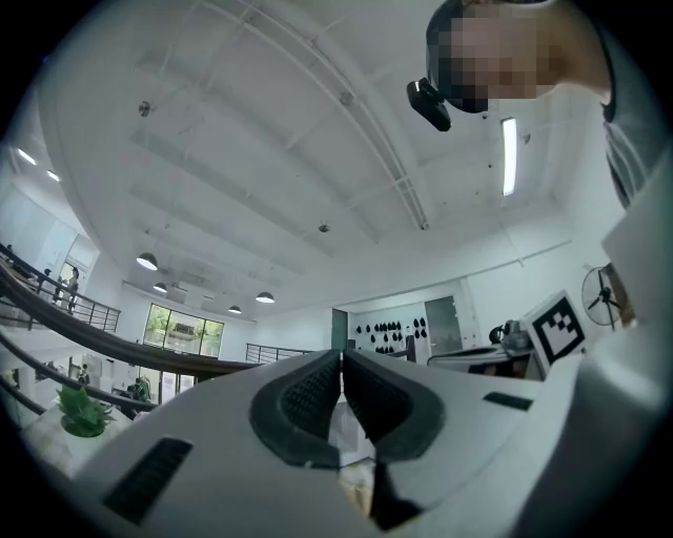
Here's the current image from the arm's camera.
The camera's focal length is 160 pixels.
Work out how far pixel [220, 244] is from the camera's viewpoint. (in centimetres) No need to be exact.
385 centimetres.

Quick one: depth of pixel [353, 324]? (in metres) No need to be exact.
5.65 metres.

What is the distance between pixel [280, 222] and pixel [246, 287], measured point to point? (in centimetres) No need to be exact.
399 centimetres.

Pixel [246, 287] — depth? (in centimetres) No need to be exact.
594 centimetres.

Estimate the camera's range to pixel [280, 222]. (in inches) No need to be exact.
133 inches.

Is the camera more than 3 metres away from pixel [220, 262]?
Yes.

